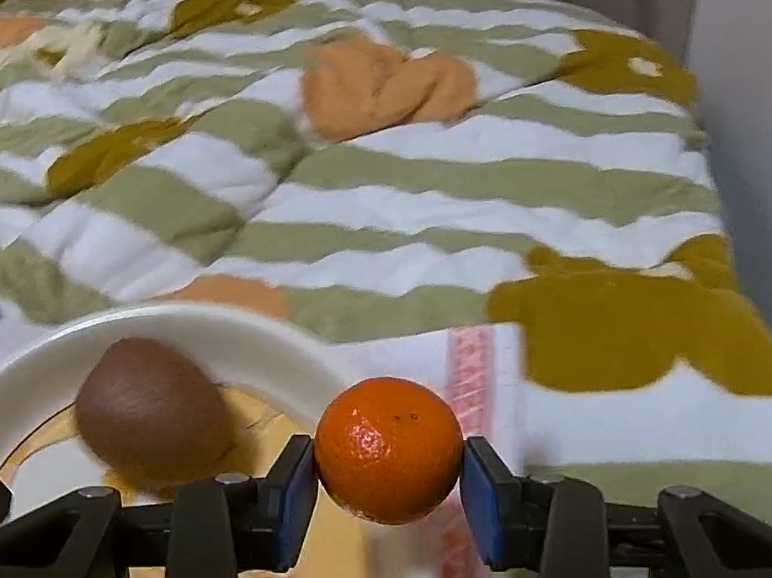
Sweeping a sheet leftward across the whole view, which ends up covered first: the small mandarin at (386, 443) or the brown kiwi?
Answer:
the small mandarin
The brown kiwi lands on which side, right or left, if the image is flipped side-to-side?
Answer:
right
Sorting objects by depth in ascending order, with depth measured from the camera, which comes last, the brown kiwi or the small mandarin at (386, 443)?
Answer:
the brown kiwi
